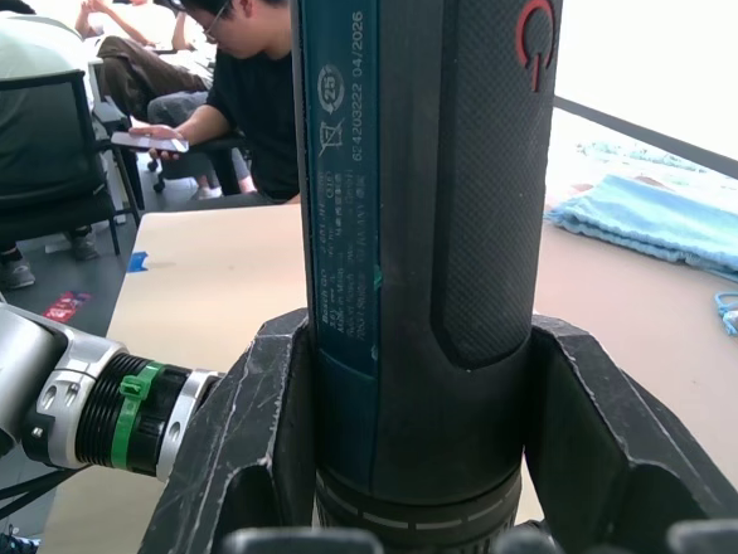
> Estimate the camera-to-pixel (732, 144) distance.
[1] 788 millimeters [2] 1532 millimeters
[1]
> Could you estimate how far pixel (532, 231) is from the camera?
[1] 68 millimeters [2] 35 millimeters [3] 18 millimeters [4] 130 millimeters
[1]
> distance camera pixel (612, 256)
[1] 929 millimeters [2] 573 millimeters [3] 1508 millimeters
[2]
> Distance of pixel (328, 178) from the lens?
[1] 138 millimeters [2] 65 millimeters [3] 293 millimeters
[2]
